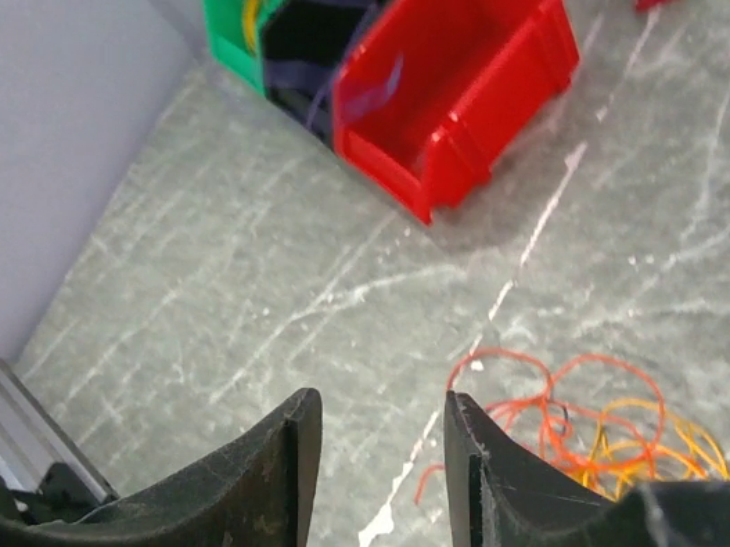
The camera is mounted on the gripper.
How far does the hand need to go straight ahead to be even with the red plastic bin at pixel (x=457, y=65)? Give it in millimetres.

405 millimetres

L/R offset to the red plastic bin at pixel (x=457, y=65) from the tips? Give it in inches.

1.9 inches to the right

